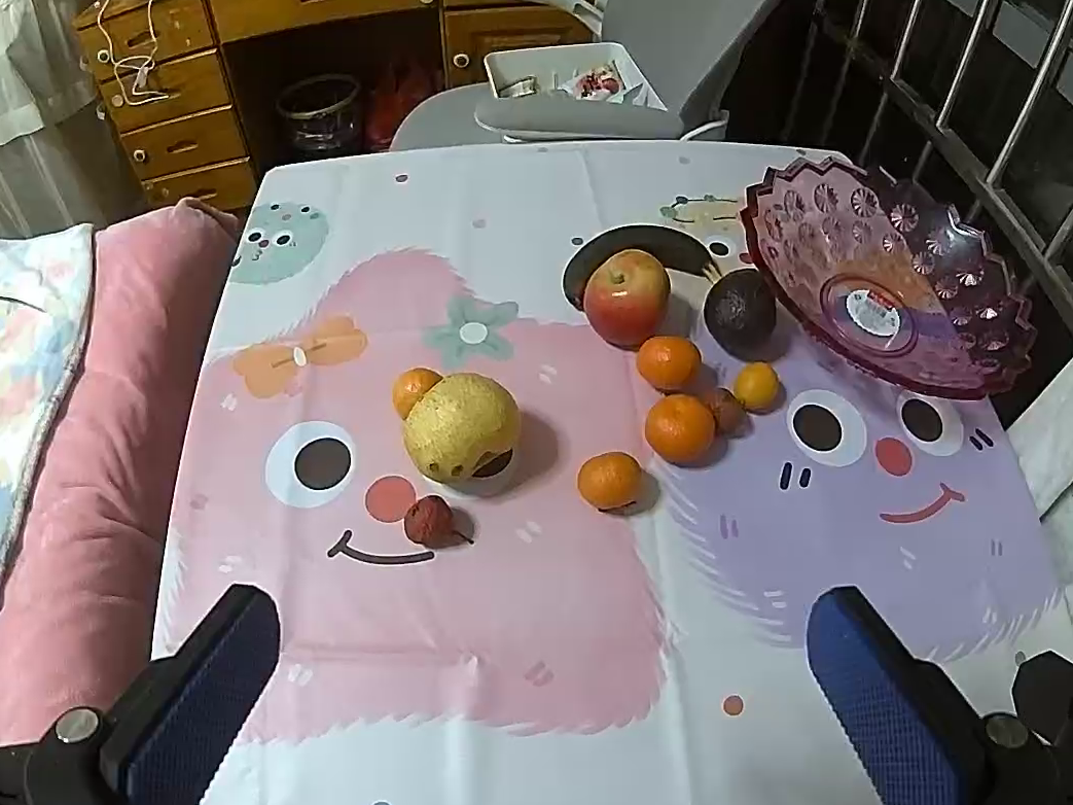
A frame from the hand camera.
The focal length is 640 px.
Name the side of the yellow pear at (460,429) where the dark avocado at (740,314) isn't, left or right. left
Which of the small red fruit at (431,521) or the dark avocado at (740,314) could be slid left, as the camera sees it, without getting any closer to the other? the small red fruit
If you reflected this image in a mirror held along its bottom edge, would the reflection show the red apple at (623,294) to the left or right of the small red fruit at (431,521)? right
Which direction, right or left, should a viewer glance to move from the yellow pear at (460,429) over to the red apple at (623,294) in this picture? right
